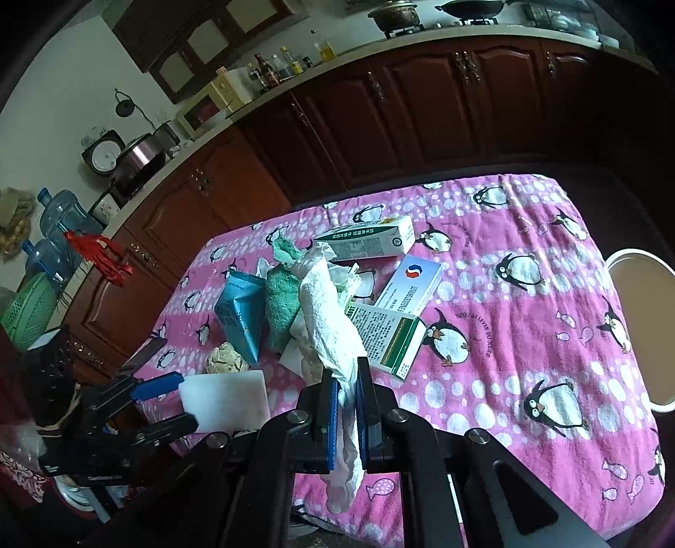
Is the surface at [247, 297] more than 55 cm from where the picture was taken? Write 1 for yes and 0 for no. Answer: 0
